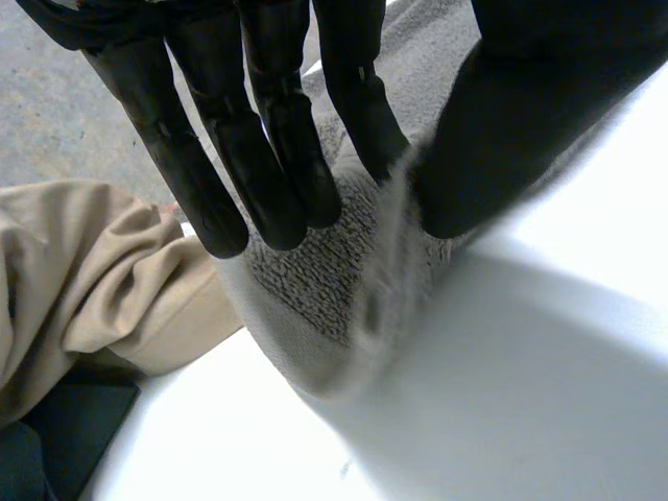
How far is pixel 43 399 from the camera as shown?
21.5cm

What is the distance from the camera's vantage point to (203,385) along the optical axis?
21.8 centimetres

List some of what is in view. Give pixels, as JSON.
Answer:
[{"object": "grey towel", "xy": [314, 282]}]

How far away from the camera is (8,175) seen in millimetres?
543

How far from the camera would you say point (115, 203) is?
0.733ft

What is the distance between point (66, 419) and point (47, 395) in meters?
0.016

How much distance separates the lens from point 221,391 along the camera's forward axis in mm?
206

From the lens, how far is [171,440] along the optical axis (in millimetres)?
201

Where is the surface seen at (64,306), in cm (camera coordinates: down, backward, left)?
(2.6, -19.8, 13.2)

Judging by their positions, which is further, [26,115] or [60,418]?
[26,115]

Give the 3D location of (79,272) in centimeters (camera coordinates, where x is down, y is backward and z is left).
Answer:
(1.0, -20.5, 12.8)

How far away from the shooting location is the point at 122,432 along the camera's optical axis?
22.5cm

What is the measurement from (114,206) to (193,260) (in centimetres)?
5.1

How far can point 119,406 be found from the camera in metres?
0.234

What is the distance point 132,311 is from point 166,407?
0.055 metres

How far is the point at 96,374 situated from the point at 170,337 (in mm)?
50

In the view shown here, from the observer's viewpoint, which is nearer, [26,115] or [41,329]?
[41,329]
